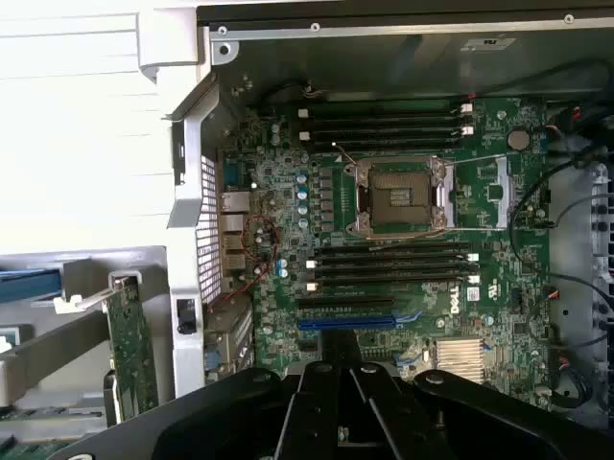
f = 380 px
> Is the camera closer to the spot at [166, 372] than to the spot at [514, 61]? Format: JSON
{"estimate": false}
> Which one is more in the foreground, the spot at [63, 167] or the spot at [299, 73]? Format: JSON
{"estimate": "spot at [299, 73]"}
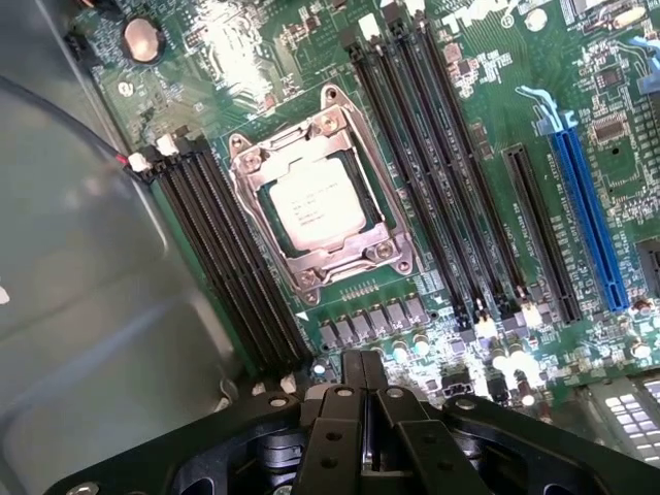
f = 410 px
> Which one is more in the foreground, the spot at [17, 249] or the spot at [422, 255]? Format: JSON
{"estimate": "spot at [17, 249]"}
